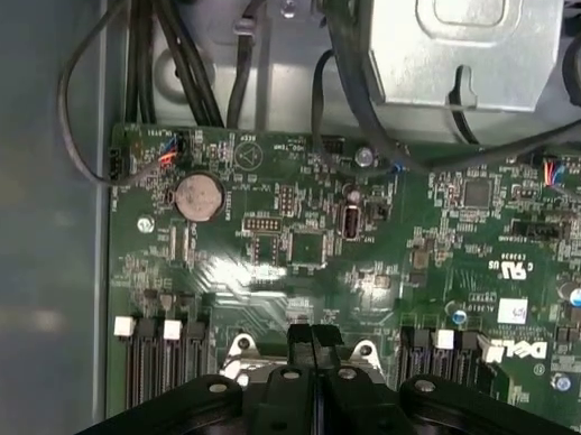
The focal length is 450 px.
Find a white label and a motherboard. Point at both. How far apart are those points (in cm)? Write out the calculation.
White label: pixel (513, 307), depth ≈ 20.5 cm
Motherboard: pixel (490, 281), depth ≈ 20.4 cm
Offset in the image plane ≈ 1.7 cm
Depth offset = 20.5 - 20.4 = 0.1 cm
Distance = sqrt(offset in the image plane^2 + depth offset^2) = sqrt(1.7^2 + 0.1^2) = 1.7 cm
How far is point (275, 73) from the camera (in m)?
0.209
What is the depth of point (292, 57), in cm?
20.8
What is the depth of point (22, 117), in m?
0.133
